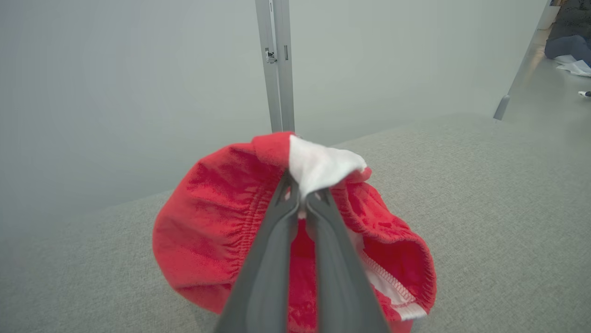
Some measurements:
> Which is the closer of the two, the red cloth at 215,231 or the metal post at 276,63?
red cloth
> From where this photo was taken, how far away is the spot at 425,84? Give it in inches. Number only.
32.2
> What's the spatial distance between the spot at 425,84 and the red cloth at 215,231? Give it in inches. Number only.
36.7
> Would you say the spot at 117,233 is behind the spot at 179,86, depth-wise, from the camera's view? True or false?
False.
